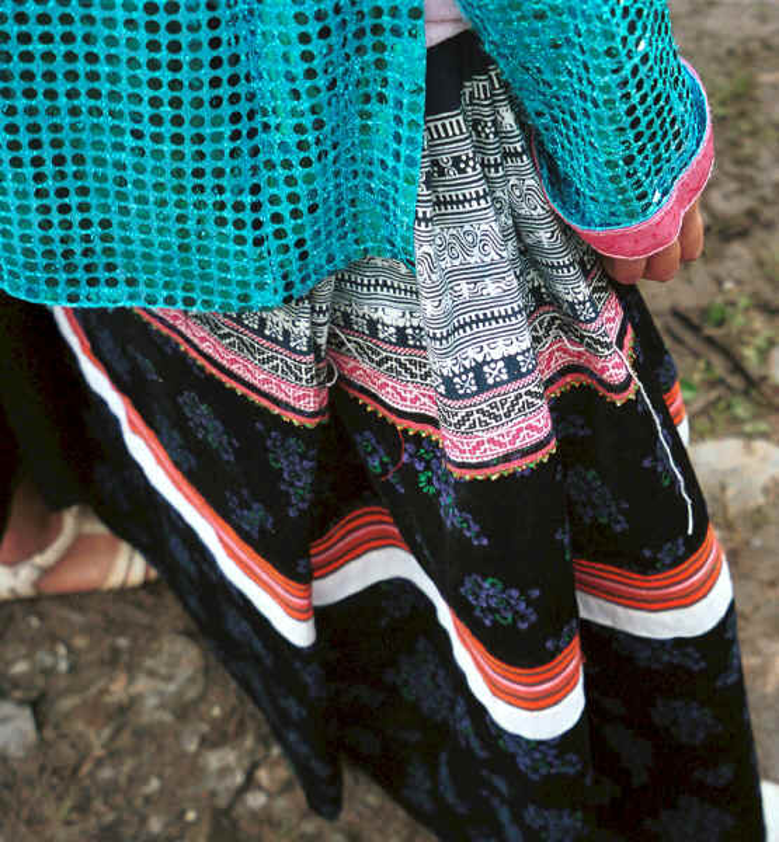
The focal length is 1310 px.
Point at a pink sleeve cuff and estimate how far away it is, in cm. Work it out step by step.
Position in the image: (663, 215)
Opposite edges: (612, 256), (713, 138)
Size in pixels = √((713 − 612)² + (256 − 138)²) = 155 px
Physical size ≈ 12.0 cm
Depth = focal length × physical size / size in pixels = 1310 × 12.0 / 155 = 101.4 cm
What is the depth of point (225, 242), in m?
1.001
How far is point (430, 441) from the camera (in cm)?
112.3
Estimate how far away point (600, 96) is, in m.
0.927
